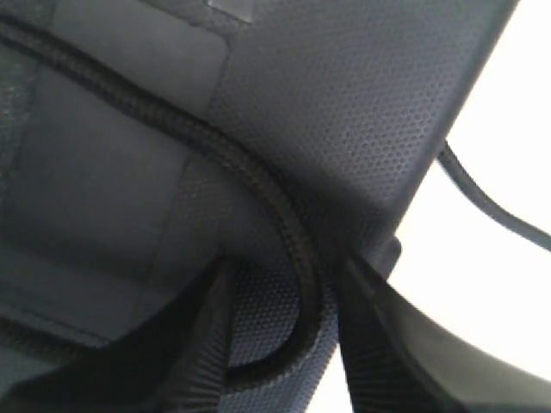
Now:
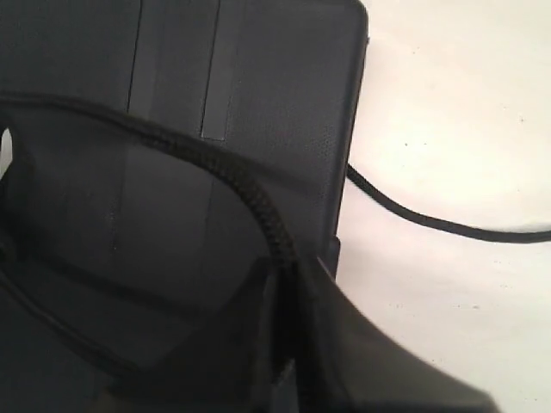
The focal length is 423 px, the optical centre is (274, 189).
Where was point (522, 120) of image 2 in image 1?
out of view
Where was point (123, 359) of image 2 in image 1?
[17, 349]
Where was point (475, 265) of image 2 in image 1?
out of view
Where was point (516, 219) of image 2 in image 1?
out of view
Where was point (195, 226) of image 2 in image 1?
[167, 175]
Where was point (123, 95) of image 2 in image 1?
out of view
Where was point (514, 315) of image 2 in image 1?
out of view
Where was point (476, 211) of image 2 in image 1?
out of view
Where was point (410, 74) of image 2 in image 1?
out of view
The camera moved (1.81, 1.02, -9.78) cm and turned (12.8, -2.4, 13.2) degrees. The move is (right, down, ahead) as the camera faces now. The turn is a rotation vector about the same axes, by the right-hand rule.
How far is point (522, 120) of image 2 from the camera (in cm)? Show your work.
Same point in image 1: out of view, so can't triangulate
Depth ≈ 26.9 cm
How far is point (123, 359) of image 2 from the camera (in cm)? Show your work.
Same point in image 1: (17, 349)
Lens distortion: small
With the camera's turn undone = (17, 349) rotated by (-12.8, 2.4, -13.2) degrees = (67, 525)
Parallax in y = 525 − 359 = 166 px
Pixels from centre = 525 − 189 = 336 px
Depth = (focal length × move down − pixels from centre × move ahead) ÷ parallax = (423 × 1.02 − 336 × (-9.78)) ÷ 166 = (431.46 − (-3286.08)) ÷ 166 = 3717.54 ÷ 166 = 22.4 cm
